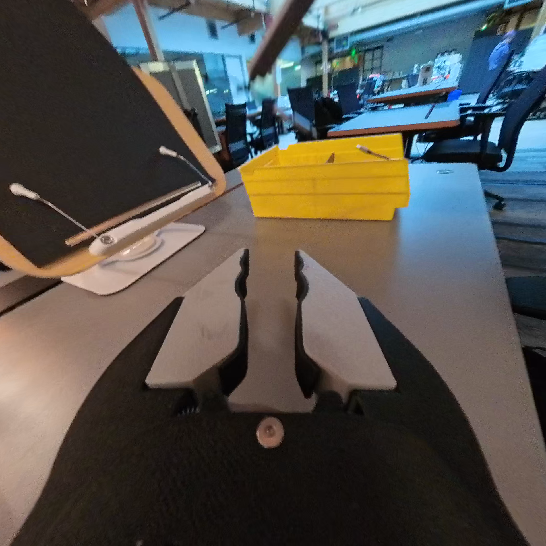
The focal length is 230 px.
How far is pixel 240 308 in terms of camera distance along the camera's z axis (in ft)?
0.29

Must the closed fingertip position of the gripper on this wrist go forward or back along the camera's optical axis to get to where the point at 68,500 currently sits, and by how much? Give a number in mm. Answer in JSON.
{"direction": "back", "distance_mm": 109}

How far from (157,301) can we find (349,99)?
11.790 feet

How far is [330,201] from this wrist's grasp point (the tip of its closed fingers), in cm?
29.6

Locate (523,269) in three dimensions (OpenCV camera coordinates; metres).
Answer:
(1.423, -0.019, 1.299)

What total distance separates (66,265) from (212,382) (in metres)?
0.28

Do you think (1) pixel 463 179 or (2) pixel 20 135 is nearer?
(2) pixel 20 135

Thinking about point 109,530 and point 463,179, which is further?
point 463,179

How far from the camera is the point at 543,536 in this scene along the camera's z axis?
0.12 metres

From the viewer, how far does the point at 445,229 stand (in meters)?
0.35

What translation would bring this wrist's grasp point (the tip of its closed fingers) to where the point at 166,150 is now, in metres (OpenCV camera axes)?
(-0.167, -0.178, 0.210)

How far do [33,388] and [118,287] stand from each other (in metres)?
0.15

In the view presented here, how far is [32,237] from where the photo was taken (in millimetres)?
235

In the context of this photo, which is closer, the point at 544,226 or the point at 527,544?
the point at 527,544

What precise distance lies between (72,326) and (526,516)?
1.417 ft

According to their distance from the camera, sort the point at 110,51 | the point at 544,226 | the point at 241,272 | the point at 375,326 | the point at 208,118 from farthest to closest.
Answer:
the point at 544,226, the point at 208,118, the point at 110,51, the point at 241,272, the point at 375,326

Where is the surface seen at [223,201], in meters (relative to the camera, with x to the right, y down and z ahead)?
(-0.131, -0.191, 0.612)

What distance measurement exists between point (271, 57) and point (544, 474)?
370 mm

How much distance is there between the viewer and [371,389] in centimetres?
6.2

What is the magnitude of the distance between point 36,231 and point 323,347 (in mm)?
316

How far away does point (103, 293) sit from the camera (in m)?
0.34

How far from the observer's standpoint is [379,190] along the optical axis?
36.6 cm

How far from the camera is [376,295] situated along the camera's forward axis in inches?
10.38

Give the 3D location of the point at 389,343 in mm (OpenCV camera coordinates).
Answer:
(38, 23, 74)

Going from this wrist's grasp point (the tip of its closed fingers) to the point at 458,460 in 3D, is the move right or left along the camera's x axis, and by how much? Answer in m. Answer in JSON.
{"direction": "right", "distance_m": 0.040}

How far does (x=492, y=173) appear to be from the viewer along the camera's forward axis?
249.4cm

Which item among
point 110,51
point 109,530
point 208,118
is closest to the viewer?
point 109,530
